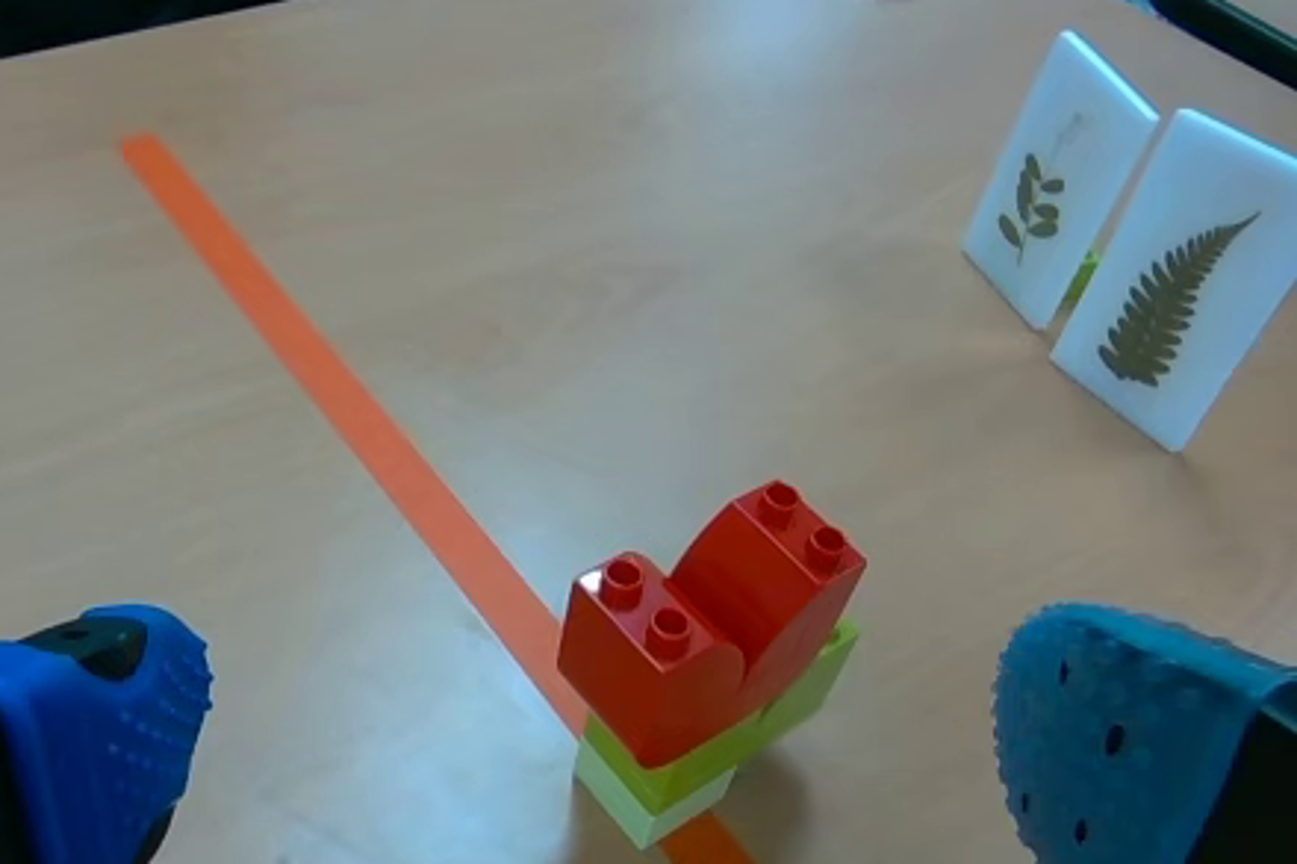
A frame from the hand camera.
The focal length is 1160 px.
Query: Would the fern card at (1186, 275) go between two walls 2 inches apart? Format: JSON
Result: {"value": false}
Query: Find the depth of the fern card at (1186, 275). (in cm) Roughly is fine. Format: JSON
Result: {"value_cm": 41}
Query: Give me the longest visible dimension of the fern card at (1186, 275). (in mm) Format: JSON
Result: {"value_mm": 100}
